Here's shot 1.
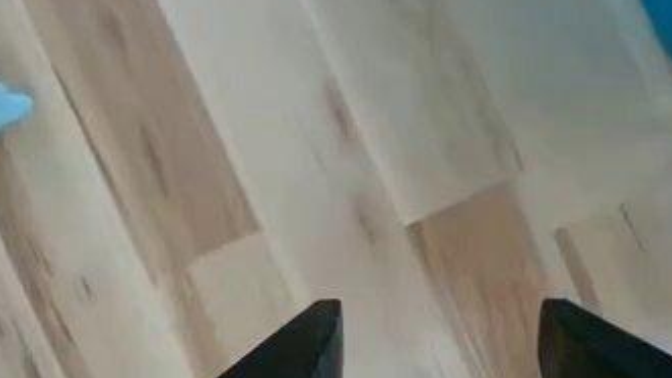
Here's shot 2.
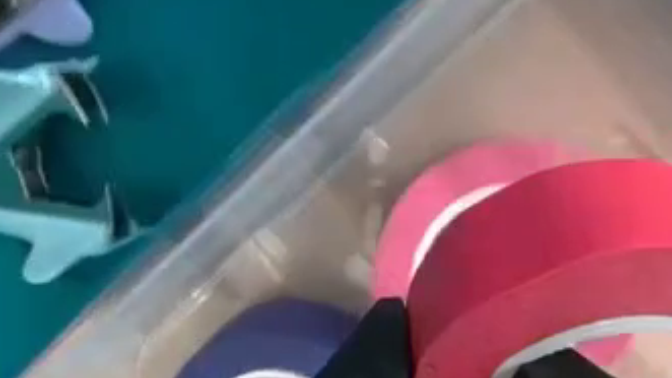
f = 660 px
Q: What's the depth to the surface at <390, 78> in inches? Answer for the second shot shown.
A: 6.6 in
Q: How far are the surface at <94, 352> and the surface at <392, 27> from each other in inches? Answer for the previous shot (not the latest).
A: 6.1 in
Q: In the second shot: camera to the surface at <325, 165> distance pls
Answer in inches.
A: 6.9 in
